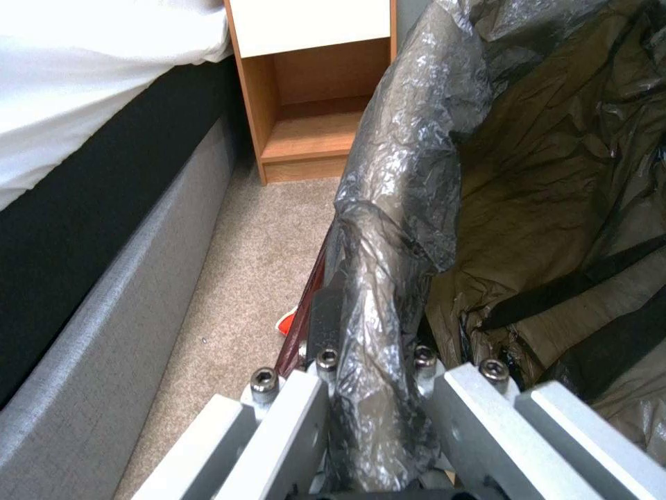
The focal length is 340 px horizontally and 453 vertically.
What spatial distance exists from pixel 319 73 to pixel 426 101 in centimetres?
103.8

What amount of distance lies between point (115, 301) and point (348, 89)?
0.879 metres

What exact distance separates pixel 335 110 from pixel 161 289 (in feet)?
2.387

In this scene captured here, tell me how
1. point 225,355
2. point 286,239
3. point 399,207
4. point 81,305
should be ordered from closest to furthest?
1. point 399,207
2. point 81,305
3. point 225,355
4. point 286,239

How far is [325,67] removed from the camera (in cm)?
109.0

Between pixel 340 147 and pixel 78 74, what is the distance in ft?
2.149

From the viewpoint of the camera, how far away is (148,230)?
55.6cm

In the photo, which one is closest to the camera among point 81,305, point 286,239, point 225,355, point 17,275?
point 17,275

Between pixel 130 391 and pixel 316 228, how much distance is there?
47.2 centimetres

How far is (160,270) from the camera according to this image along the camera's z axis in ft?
1.873

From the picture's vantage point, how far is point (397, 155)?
133 millimetres

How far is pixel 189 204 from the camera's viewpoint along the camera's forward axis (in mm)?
670

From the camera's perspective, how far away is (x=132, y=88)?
52.4 centimetres

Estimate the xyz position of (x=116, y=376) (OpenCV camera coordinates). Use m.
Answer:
(-0.295, 0.129, 0.466)

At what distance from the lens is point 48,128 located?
39.6 cm

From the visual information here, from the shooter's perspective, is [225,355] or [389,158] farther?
[225,355]

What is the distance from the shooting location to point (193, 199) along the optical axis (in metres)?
0.685

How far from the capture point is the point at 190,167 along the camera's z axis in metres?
0.678

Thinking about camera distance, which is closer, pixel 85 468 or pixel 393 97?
pixel 393 97

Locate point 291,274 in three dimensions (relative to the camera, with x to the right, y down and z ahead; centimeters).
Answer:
(-8.6, 3.7, 74.4)

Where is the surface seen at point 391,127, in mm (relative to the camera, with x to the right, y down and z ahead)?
(24, -37, 137)

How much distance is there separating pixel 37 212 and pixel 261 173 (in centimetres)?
59.9

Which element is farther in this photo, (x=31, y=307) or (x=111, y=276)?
(x=111, y=276)
